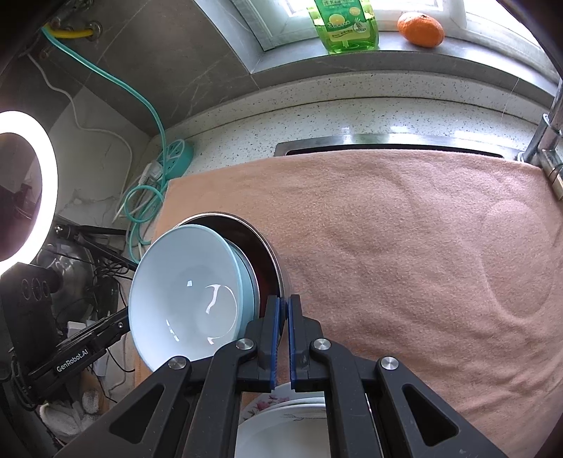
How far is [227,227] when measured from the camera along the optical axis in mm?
163

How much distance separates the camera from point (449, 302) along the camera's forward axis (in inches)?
5.34

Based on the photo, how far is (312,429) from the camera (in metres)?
0.13

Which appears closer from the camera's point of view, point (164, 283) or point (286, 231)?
point (164, 283)

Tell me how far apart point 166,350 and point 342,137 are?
0.32 metres

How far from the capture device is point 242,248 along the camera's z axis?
15.4cm

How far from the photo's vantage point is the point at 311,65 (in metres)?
0.26

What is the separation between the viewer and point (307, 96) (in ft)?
1.01

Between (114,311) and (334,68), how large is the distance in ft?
2.11

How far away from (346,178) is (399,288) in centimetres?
12.4

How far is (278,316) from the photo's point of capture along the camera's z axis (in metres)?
0.10

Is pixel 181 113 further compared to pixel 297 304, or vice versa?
pixel 181 113

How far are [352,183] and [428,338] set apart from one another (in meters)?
0.16

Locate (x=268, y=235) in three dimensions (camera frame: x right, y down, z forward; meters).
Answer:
(-0.015, -0.009, 0.227)

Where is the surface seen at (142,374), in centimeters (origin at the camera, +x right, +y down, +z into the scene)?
(-22.2, 20.5, 24.3)

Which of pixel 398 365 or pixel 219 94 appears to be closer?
pixel 398 365

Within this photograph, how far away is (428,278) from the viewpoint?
0.15m
